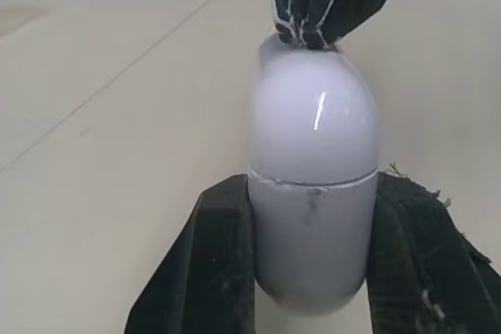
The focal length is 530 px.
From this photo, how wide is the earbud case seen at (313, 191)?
2.0cm
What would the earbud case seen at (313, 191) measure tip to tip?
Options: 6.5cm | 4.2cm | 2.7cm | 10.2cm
4.2cm
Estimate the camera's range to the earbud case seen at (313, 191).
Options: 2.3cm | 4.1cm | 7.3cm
7.3cm
